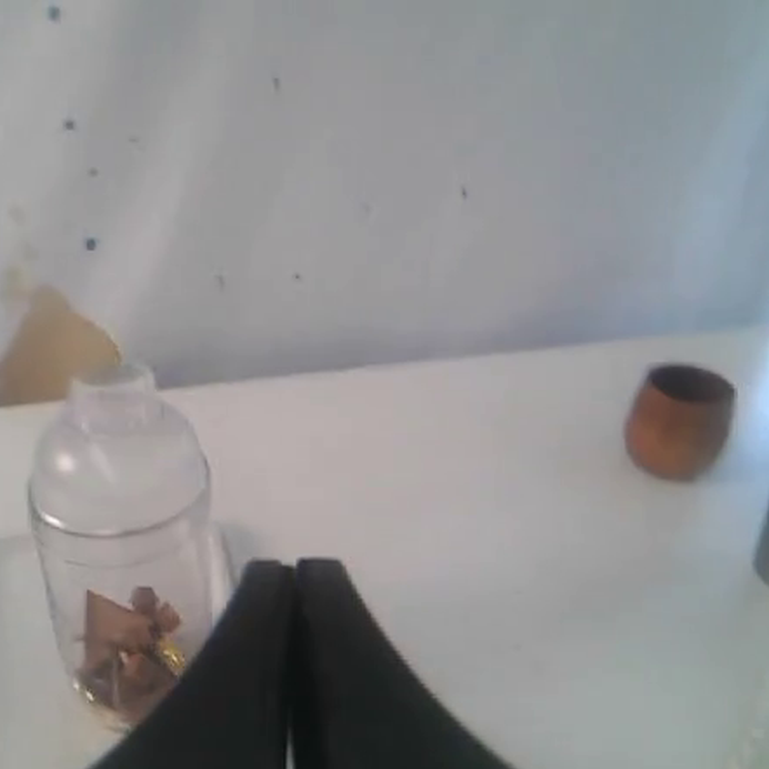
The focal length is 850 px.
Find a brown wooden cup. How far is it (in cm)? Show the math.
Pixel: (677, 425)
Opposite edges: (661, 477), (697, 368)
Size in the image = sqrt((697 - 661)^2 + (477 - 368)^2) = 115 px
Real size ≈ 9.3 cm
Distance = focal length * real size / size in the image = 850 * 9.3 / 115 = 68.7 cm
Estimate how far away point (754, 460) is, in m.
0.713
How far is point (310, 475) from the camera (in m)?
0.686
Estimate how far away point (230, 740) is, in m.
0.073
